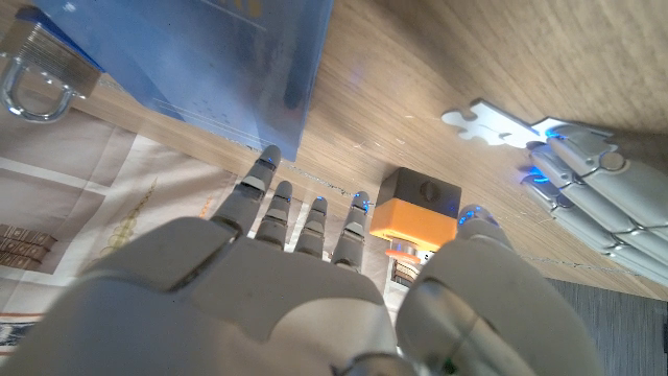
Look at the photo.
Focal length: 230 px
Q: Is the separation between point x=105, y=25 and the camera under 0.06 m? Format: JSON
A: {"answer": false}
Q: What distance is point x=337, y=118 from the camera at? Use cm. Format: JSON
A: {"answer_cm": 19.5}
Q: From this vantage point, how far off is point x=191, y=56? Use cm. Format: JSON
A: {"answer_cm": 13.7}
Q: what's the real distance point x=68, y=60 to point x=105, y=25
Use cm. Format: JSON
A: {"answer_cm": 11.8}
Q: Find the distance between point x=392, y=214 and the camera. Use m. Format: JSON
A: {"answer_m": 0.235}
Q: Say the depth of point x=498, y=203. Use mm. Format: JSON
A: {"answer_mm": 256}
